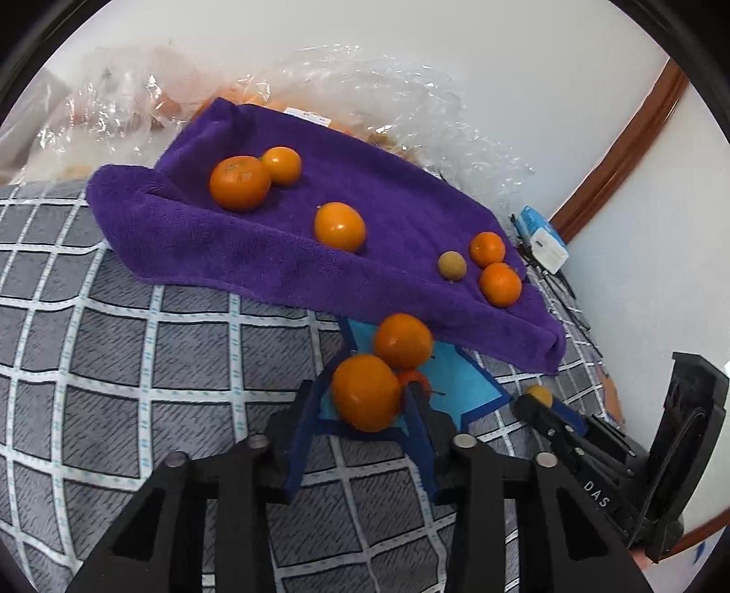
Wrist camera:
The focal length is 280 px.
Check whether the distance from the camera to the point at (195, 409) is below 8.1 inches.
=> Yes
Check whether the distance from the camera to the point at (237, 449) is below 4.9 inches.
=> Yes
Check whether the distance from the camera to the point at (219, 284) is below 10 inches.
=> Yes
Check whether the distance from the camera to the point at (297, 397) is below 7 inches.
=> Yes
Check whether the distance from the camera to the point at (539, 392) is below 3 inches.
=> No
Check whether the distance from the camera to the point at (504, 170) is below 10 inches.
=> No
